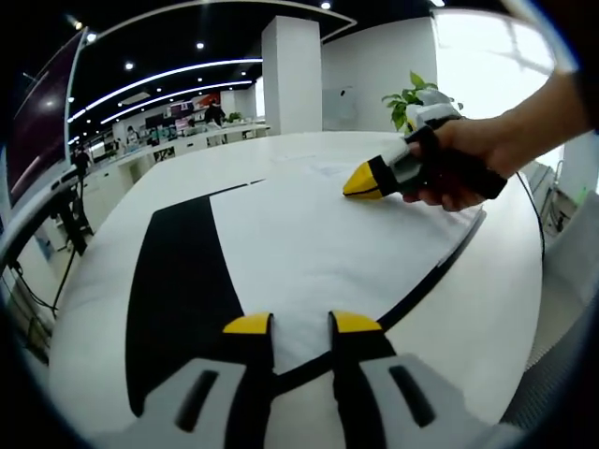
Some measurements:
Give me the depth of the spot at pixel 262,229. Reply in plain English.
Answer: The spot at pixel 262,229 appears at a camera distance of 0.213 m.
Depth to the spot at pixel 299,168, please. Reply in plain English.
Answer: The estimated depth of the spot at pixel 299,168 from the camera is 0.413 m.
how far apart the spot at pixel 382,107 and the spot at pixel 435,296
Reply in plain English.
Answer: A straight line from the spot at pixel 382,107 to the spot at pixel 435,296 would be 3.096 m long.
In this picture, how far from the camera is the spot at pixel 382,107? Reply in plain English.
Answer: The camera is separated from the spot at pixel 382,107 by 2.384 m.
closer one? the spot at pixel 249,65 / the spot at pixel 198,267
Reply in plain English.
Answer: The nearer to the camera, of the spot at pixel 249,65 and the spot at pixel 198,267, is the spot at pixel 198,267.
What is the depth value of the spot at pixel 435,296? Reply in plain English.
Answer: The scene depth at the spot at pixel 435,296 is 0.125 m.
Not the pixel distance, the real one: how far is the spot at pixel 299,168 from the spot at pixel 262,229? Reply in plain English.
Answer: The segment joining the spot at pixel 299,168 and the spot at pixel 262,229 has a length of 0.239 m.
